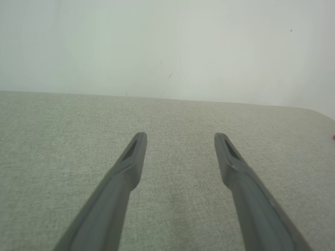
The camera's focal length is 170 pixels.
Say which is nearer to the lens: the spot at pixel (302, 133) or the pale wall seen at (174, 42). the spot at pixel (302, 133)
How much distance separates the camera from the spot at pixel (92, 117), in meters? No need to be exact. 0.22 meters
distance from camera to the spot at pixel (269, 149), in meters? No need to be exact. 0.23 meters
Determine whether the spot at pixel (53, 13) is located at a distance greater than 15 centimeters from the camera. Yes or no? yes
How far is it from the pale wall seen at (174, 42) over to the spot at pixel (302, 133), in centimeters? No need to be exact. 37 centimeters
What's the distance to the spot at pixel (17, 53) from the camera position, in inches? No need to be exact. 15 inches
